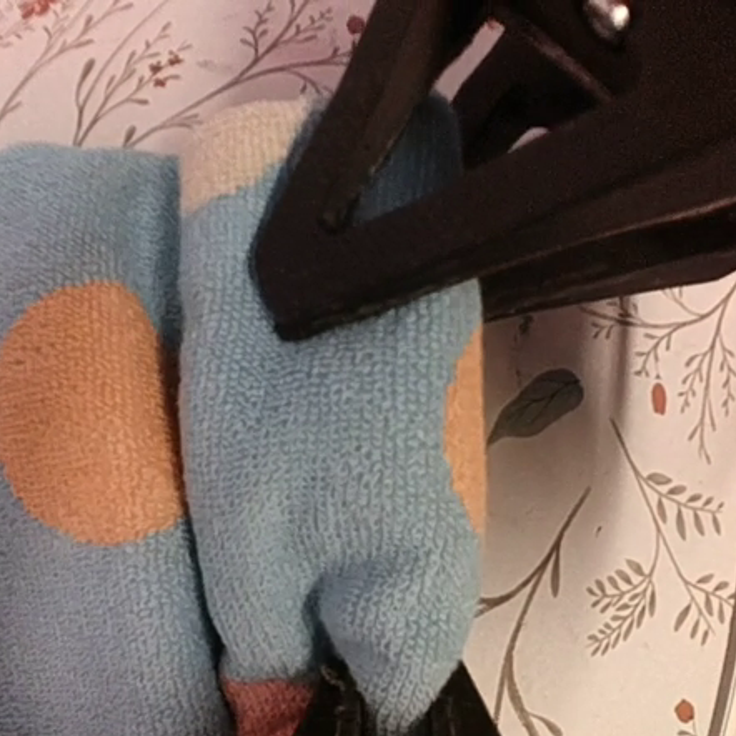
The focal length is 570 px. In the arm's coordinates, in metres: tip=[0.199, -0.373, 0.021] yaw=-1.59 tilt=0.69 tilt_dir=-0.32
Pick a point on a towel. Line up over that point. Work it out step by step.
Towel: at (142, 503)
Going straight down, the gripper lands at: (396, 678)
Error right in the image ≈ -0.045 m
Error up in the image ≈ 0.031 m
Image right, in the arm's axes = (cos(yaw), sin(yaw)) = (cos(-1.59), sin(-1.59)) = (-0.019, -1.000)
Image up, in the arm's axes = (-sin(yaw), cos(yaw)) = (1.000, -0.019)
Move = error right * image right + error up * image up = -0.045 * (-0.019, -1.000) + 0.031 * (1.000, -0.019) = (0.032, 0.044) m
New position = tip + move = (0.199, -0.373) + (0.032, 0.044) = (0.231, -0.329) m
Length of the move = sqrt(0.032^2 + 0.044^2) = 0.054 m
Lined up to begin with (within 0.02 m)? 0.054 >= 0.02, so no
